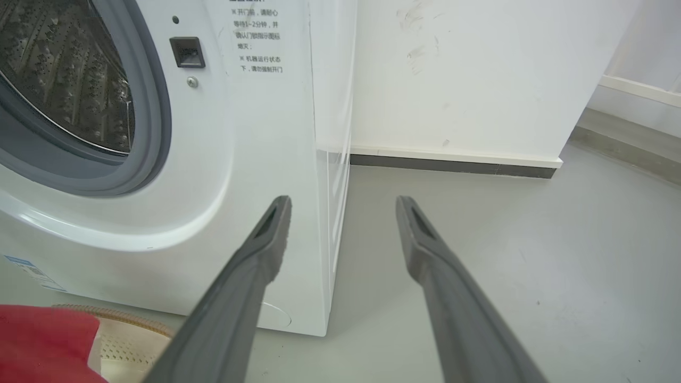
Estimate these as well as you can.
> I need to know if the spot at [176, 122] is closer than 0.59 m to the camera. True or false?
true
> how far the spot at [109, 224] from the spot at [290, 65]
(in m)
0.37
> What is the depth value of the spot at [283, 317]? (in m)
0.43
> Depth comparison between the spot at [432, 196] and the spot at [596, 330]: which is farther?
spot at [432, 196]
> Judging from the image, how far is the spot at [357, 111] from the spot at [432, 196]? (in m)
0.35
